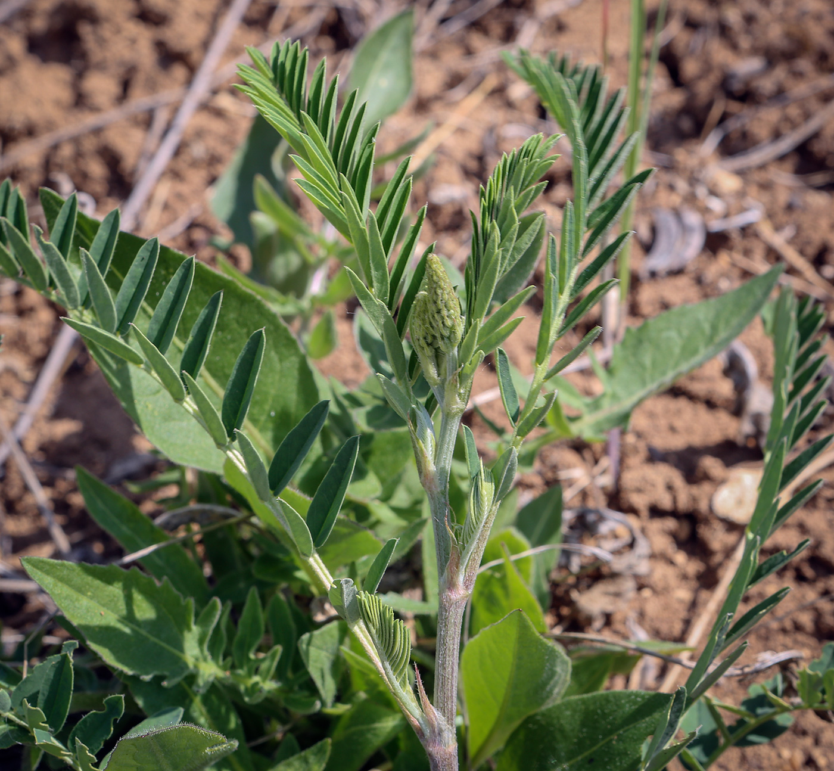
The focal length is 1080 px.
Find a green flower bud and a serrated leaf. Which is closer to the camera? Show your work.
Green flower bud: at (435, 321), depth ≈ 15.2 cm
Serrated leaf: at (123, 615), depth ≈ 19.0 cm
Compare the depths: 15.2 < 19.0
Answer: green flower bud
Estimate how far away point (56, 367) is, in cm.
28.4
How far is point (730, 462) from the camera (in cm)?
25.9
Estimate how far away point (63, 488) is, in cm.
26.7
